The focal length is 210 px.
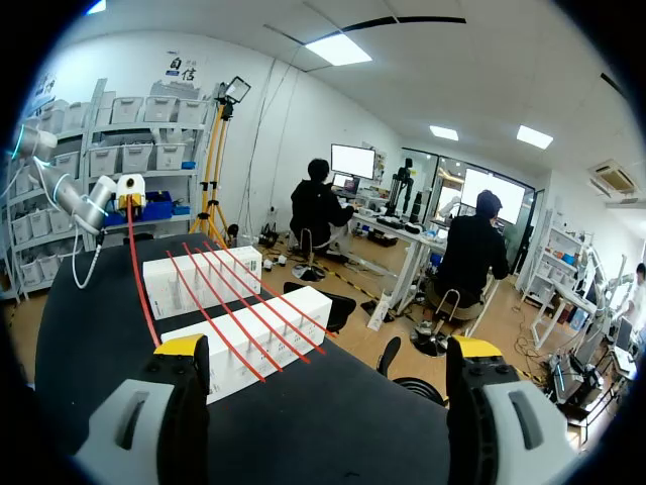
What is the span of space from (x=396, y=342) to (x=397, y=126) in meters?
5.152

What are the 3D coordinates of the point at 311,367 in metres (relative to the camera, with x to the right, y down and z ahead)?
(-0.030, 0.213, 0.334)

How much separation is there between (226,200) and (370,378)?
8.584 ft

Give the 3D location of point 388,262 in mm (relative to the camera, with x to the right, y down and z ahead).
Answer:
(924, 231, 3198)

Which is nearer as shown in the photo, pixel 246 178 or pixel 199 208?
pixel 199 208

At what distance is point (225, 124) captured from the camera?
5.753ft

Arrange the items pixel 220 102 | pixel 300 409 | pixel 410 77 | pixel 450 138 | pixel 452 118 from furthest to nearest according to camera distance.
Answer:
1. pixel 450 138
2. pixel 452 118
3. pixel 410 77
4. pixel 220 102
5. pixel 300 409

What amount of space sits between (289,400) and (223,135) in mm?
2302

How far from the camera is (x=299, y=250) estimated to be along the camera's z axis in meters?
2.801

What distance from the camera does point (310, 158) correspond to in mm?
3208

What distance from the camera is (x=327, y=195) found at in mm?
1827

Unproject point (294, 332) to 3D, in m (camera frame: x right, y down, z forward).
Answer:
(-0.053, 0.133, 0.310)

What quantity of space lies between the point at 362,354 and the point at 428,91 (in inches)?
128.65

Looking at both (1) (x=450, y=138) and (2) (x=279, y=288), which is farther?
(1) (x=450, y=138)

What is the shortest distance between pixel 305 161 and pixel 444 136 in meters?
3.299

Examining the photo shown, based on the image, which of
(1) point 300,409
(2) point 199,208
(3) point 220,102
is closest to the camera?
(1) point 300,409

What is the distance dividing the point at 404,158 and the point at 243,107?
491.0 centimetres

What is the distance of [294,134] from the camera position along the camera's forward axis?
279.1 cm

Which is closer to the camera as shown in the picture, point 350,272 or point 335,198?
point 335,198

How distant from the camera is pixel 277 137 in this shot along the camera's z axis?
8.561 feet

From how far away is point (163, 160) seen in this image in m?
1.253

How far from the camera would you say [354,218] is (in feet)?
6.612

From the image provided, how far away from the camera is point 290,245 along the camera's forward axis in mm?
2766
